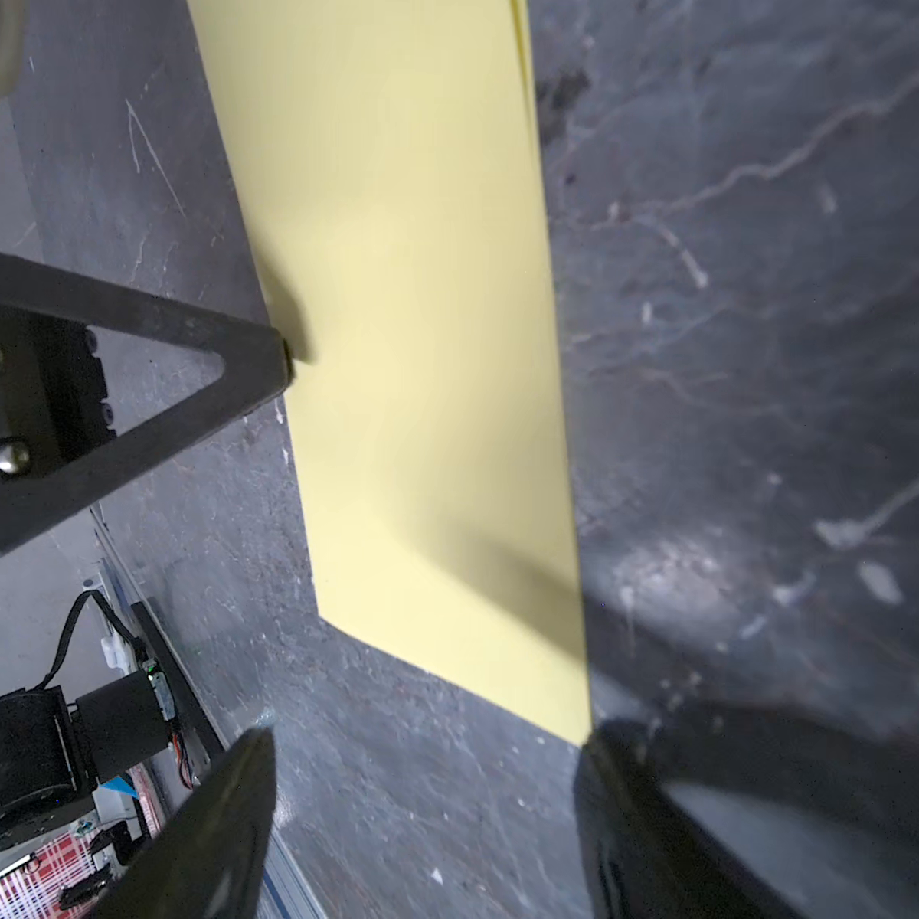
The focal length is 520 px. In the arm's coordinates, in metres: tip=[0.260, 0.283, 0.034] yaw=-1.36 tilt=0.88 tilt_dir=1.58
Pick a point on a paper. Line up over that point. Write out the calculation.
Paper: at (374, 100)
Spot straight below the gripper: (510, 690)
Offset right in the image ≈ -0.036 m
Offset up in the image ≈ 0.108 m
Image right, in the arm's axes = (cos(yaw), sin(yaw)) = (cos(-1.36), sin(-1.36)) = (0.209, -0.978)
Image up, in the arm's axes = (-sin(yaw), cos(yaw)) = (0.978, 0.209)
Move = offset right * image right + offset up * image up = -0.036 * (0.209, -0.978) + 0.108 * (0.978, 0.209) = (0.098, 0.058) m
Target = tip + move = (0.260, 0.283) + (0.098, 0.058) = (0.358, 0.341) m
Distance to move = sqrt(0.098^2 + 0.058^2) = 0.114 m
Lined up before moving (within 0.02 m)? 0.114 >= 0.02, so no
